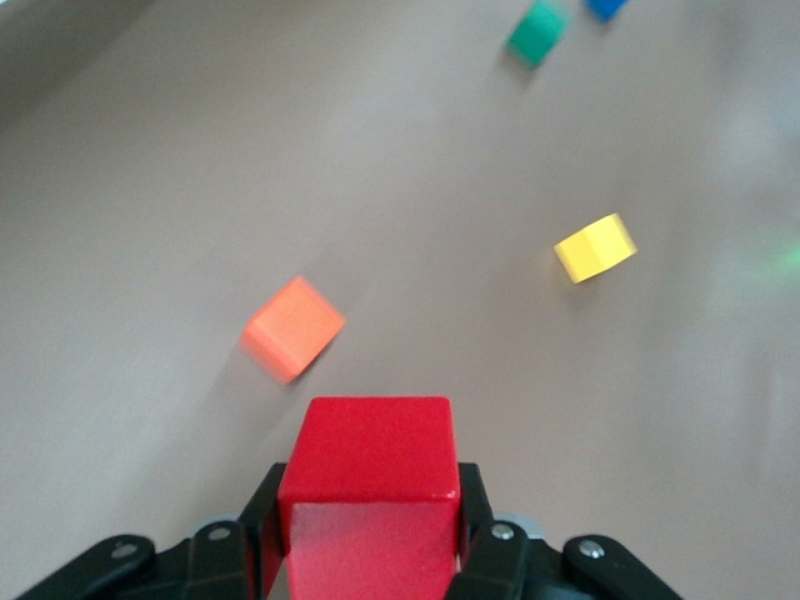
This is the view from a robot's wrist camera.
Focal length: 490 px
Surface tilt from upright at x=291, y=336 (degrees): 89°
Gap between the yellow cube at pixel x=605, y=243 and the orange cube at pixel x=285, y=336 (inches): 11.2 inches
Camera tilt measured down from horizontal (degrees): 59°
